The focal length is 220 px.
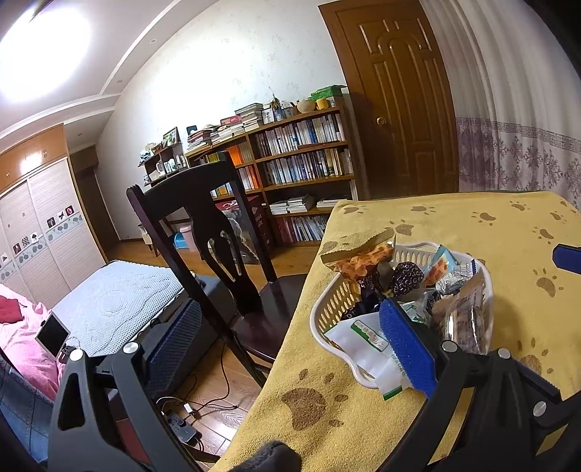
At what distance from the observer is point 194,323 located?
101 millimetres

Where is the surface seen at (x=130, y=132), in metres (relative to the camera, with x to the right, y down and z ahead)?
(-2.556, -1.712, 2.661)

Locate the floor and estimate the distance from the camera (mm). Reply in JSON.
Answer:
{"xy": [211, 423], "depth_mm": 719}

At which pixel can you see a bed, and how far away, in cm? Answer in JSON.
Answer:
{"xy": [120, 298], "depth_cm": 114.3}

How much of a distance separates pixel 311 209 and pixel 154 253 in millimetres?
2468

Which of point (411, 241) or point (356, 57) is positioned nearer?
point (411, 241)

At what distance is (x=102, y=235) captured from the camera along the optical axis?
380.9cm

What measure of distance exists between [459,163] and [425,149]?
1.012 ft

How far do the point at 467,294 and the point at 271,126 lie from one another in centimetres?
176.7

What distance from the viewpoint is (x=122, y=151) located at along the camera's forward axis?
2965mm

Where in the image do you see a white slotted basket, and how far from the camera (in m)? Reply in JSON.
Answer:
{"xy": [327, 312], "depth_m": 0.214}

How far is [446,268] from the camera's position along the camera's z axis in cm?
19.7

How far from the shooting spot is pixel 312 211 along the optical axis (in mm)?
1842

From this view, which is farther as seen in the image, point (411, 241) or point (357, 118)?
point (357, 118)

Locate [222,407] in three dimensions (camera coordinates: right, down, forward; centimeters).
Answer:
(-30.8, 79.8, 79.3)

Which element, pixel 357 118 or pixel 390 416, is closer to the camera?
pixel 390 416

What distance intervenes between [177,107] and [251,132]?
1316mm

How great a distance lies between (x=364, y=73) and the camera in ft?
4.292

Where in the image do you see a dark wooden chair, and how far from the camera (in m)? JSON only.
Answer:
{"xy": [203, 218], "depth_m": 0.660}

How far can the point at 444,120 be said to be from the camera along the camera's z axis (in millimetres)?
1231

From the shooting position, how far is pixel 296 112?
1.532 m
